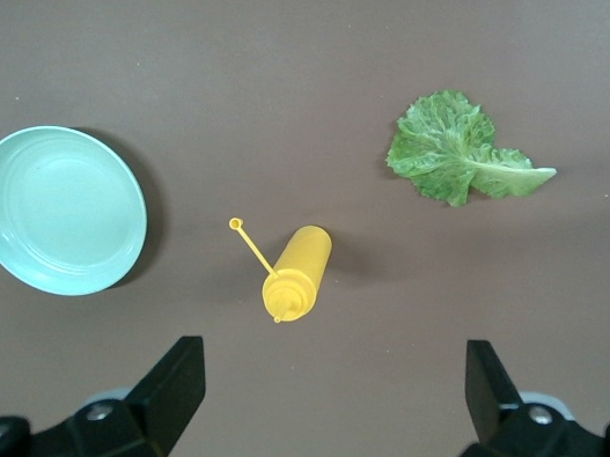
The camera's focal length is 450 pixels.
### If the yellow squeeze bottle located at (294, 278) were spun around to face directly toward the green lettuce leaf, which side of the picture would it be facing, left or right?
right

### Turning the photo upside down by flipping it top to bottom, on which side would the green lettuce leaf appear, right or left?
right

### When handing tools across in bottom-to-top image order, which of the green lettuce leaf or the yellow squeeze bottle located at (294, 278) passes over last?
the green lettuce leaf

